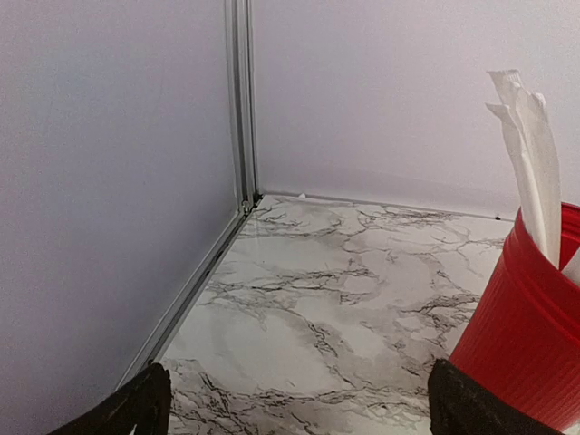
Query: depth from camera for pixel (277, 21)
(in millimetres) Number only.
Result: 381
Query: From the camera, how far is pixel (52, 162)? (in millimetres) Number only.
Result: 162
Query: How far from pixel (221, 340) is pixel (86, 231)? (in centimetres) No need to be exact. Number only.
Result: 15
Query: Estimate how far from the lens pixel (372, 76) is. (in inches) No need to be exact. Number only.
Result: 16
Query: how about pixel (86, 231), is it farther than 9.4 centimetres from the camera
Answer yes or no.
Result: yes
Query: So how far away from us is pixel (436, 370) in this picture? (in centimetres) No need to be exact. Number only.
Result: 9
